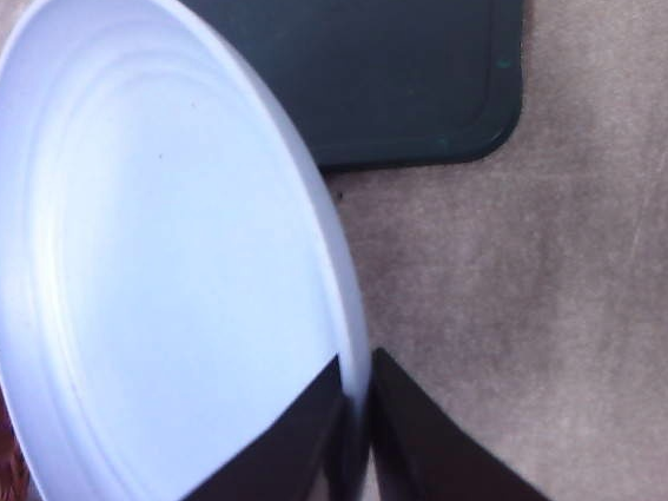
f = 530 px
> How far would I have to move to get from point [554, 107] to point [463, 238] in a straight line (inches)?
approximately 2.6 in
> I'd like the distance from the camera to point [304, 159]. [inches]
approximately 3.8 in
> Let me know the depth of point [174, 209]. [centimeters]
approximately 17.1 cm
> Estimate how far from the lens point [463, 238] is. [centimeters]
approximately 22.5 cm
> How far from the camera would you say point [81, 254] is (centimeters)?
approximately 21.2 cm
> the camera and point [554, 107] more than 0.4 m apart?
no
